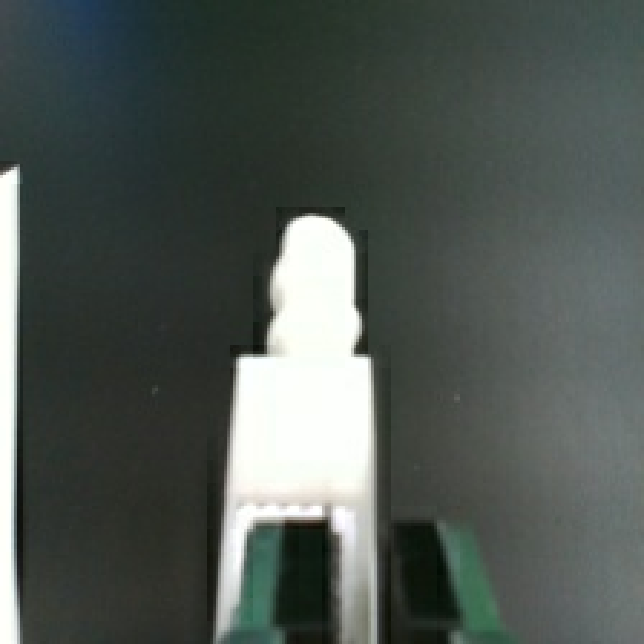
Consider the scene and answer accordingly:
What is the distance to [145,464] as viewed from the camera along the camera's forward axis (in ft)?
0.438

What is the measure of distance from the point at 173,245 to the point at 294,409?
0.239ft

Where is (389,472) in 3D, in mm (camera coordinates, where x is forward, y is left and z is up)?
(124, -17, -24)

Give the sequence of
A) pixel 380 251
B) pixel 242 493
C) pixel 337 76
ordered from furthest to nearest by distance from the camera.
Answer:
pixel 337 76 → pixel 380 251 → pixel 242 493

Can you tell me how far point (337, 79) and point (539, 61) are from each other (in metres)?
0.069

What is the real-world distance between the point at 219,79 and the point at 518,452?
0.417 ft

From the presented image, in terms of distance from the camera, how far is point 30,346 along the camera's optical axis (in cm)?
15.0

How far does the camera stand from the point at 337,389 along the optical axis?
0.102 m

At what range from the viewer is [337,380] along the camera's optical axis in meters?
0.102

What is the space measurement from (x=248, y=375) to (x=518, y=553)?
0.072 m

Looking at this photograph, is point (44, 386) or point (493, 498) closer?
point (493, 498)

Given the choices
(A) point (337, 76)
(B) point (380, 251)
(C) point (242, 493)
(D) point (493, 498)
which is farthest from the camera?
(A) point (337, 76)

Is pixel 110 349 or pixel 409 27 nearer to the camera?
pixel 110 349

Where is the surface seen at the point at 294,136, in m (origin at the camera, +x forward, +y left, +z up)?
(0.160, 0.011, 0.036)

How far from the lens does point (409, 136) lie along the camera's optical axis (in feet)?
0.505

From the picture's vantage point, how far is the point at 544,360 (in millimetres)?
127

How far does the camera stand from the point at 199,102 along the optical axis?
17.1 cm

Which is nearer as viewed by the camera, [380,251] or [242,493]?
[242,493]

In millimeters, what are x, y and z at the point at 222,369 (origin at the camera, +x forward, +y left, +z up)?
(139, 32, -9)

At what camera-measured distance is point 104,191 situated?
16.4cm

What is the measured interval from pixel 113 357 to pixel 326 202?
0.074 metres

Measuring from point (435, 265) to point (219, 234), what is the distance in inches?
2.80

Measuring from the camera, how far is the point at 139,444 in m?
0.135
